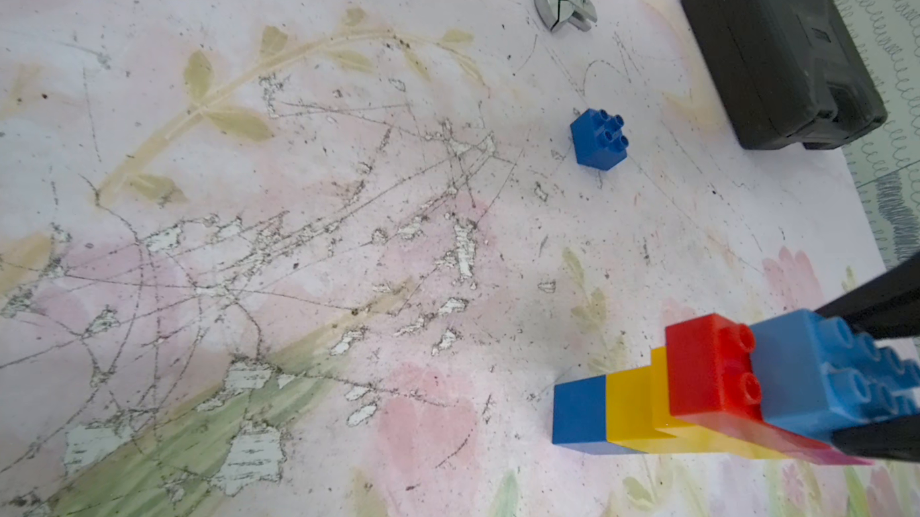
### If someone accidentally deleted half the image and the red toy block at [715, 388] vanished, which half went, right or left?
right

### Which side edge of the image, left or right, would the blue square lego brick at [834, 380] reach if pushed sideways along the longest route out?
left

